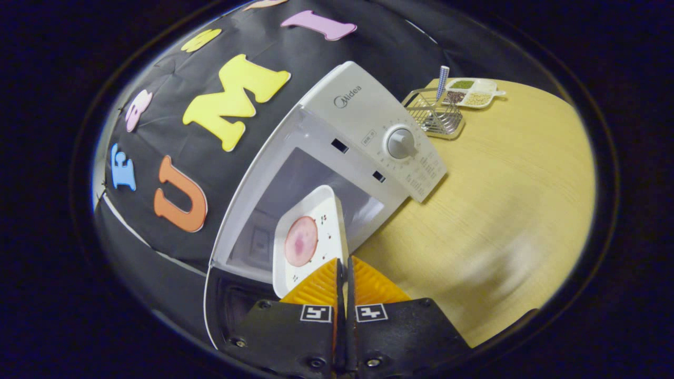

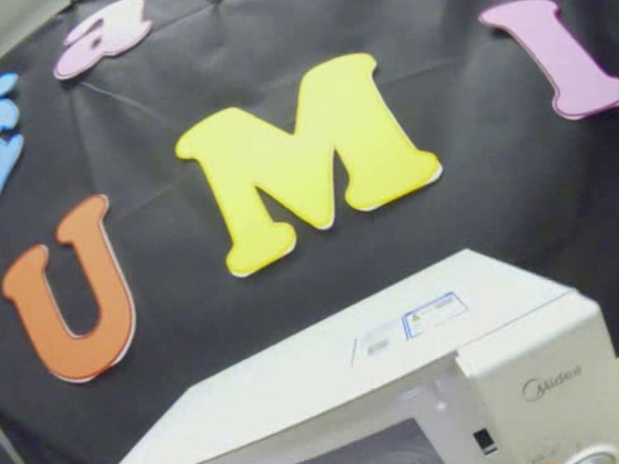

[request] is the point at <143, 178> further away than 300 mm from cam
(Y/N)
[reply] Y.
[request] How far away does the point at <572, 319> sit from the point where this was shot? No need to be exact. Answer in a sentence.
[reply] Measured from the camera, the point at <572, 319> is 175 mm away.
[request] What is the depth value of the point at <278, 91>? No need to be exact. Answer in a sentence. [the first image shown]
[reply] The camera sees the point at <278, 91> at a depth of 448 mm.
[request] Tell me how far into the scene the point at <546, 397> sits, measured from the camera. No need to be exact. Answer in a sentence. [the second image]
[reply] Looking through the camera, the point at <546, 397> is about 170 mm away.
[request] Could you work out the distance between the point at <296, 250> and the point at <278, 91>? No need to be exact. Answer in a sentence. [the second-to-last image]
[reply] Measured point to point, the point at <296, 250> and the point at <278, 91> are 557 mm apart.
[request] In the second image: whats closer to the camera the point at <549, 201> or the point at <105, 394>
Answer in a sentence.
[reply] Between the point at <549, 201> and the point at <105, 394>, the one closer to the camera is the point at <549, 201>.
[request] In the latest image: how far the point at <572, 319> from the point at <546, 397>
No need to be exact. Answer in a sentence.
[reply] The distance separating the point at <572, 319> and the point at <546, 397> is roughly 52 mm.
